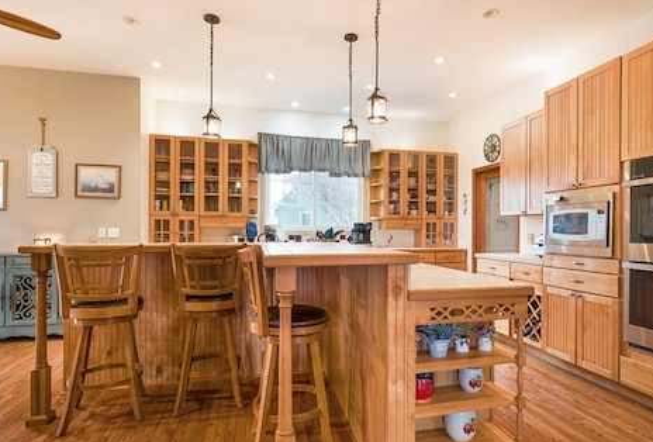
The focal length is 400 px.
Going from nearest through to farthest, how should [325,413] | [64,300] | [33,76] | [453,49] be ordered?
[325,413]
[64,300]
[453,49]
[33,76]

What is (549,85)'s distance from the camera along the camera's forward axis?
14.1ft

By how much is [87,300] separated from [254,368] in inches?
50.8

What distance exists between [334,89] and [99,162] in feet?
9.71

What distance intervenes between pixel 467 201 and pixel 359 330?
14.5 ft

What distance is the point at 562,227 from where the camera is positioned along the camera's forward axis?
331 cm

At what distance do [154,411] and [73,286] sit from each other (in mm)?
947

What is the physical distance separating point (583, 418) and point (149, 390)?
9.65 ft

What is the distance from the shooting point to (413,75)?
4.66 metres

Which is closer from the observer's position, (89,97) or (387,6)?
(387,6)

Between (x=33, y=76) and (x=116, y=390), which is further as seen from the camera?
(x=33, y=76)

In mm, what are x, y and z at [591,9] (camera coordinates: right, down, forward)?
(2169, -1723, 3193)

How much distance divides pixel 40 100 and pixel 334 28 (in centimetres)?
351

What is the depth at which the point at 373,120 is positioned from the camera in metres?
3.11

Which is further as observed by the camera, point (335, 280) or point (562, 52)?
point (562, 52)

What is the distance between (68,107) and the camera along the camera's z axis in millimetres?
4793

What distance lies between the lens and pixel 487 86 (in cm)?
498

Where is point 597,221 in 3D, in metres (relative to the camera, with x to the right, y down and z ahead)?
(2.07, 0.01, 2.93)

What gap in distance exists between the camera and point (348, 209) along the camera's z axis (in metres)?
6.38

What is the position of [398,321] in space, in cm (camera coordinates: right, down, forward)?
(31, 43, 166)

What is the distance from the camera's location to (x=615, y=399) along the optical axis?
2703 millimetres

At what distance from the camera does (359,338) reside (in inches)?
81.4

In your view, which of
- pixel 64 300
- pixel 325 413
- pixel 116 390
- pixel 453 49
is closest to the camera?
pixel 325 413
